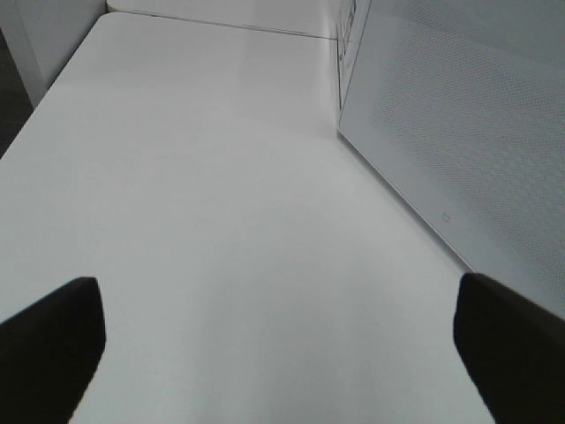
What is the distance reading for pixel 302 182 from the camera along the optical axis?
1.517 feet

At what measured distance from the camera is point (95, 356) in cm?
11.5

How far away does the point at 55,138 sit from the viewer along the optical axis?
1.548 feet

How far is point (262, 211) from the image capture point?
1.407 feet

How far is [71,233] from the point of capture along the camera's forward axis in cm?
38.9

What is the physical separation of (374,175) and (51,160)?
1.114ft

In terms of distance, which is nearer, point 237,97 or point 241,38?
point 237,97

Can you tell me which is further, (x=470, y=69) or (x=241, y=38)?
(x=241, y=38)

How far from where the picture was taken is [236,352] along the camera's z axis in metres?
0.33

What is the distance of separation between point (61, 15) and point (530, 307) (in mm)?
625

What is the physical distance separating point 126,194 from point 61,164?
80 millimetres

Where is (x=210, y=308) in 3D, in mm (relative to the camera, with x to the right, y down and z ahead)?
(-57, 93, 352)

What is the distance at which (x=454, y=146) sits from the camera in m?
0.36

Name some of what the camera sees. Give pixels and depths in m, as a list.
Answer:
- microwave door (459, 150): 0.357 m

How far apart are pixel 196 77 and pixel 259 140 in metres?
0.15

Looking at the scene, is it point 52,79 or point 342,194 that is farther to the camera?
point 52,79

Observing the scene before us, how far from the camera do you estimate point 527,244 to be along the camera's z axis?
32.0cm

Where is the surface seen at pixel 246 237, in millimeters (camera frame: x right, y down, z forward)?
(-32, 41, 405)
